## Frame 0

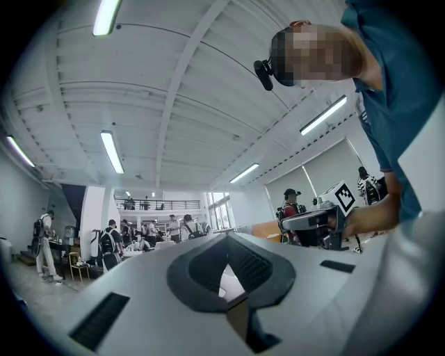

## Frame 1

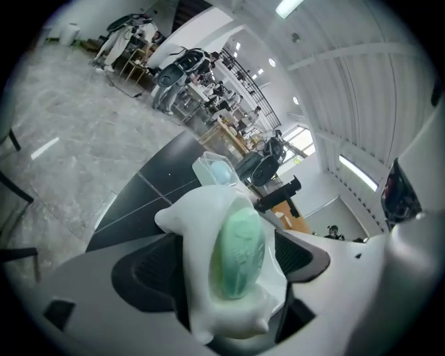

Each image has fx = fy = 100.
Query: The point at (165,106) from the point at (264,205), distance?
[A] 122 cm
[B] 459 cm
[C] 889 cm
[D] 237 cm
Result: [D] 237 cm
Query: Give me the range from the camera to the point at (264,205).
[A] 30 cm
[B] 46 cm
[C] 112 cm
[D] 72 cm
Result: [B] 46 cm
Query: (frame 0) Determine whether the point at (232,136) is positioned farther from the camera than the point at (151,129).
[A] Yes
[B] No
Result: [A] Yes
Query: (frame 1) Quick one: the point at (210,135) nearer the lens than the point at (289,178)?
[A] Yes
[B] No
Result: [A] Yes
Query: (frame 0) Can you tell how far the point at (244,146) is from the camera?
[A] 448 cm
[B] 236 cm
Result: [B] 236 cm
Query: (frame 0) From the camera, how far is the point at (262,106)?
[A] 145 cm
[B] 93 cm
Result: [A] 145 cm
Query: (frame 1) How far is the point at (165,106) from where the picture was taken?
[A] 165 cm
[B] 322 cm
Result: [A] 165 cm
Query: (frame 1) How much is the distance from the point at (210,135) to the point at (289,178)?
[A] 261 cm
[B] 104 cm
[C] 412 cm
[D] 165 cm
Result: [C] 412 cm
